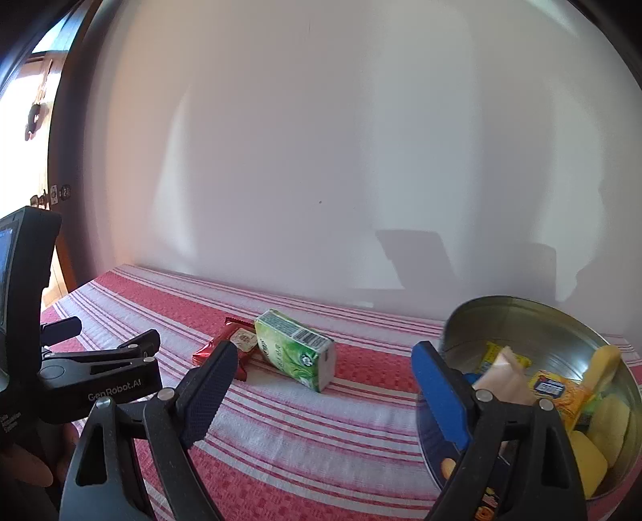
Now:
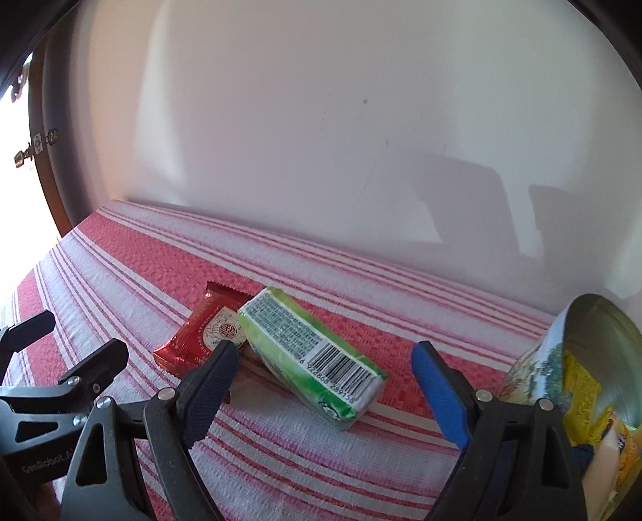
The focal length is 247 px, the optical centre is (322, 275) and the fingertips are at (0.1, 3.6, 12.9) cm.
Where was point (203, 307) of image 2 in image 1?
[223, 331]
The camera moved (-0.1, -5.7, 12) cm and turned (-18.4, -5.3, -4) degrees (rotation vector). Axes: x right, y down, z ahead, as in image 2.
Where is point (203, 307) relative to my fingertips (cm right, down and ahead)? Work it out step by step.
Same point in image 1: (223, 331)
Lens distortion: small
Corrected for the turn = (223, 331) rotated by (18.4, 5.3, 4) degrees = (249, 244)
Disparity in y = 244 - 307 = -63 px
Pixels from centre = 244 - 275 = -31 px
Depth = (focal length * move down - pixels from centre * move ahead) / disparity = (247 * (-5.7) - (-31) * 12) / (-63) = (-1407.9 - (-372)) / (-63) = -1035.9 / (-63) = 16.4 cm
Right of the camera: about -8.7 cm
Down from the camera: about 2.4 cm
Offset = (right, down, depth) - fingertips = (-8.7, 2.4, 16.4) - (0.1, 3.6, 12.9) = (-8.8, -1.2, 3.5) cm
If I closed now, would that point be between the fingertips? no
